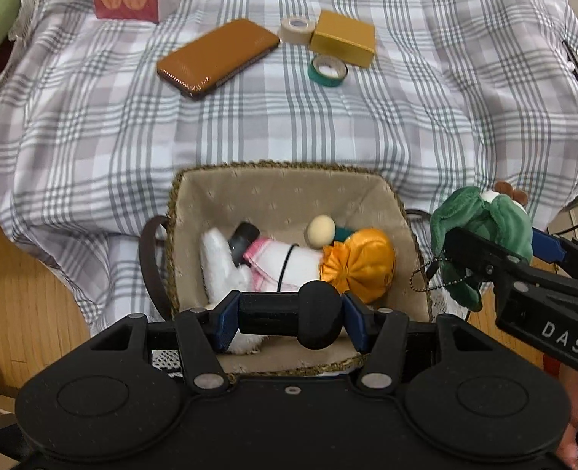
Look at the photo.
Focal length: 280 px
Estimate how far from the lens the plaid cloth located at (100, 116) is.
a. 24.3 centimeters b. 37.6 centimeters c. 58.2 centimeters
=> a
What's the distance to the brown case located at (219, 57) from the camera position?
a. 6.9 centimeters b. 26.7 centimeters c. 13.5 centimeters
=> b
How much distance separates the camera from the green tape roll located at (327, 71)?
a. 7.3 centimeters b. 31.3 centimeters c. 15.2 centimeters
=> b
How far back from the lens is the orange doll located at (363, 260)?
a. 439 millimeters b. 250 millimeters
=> b
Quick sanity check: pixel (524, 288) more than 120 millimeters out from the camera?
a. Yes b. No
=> b
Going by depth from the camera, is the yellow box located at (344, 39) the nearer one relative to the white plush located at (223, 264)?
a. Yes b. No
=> b
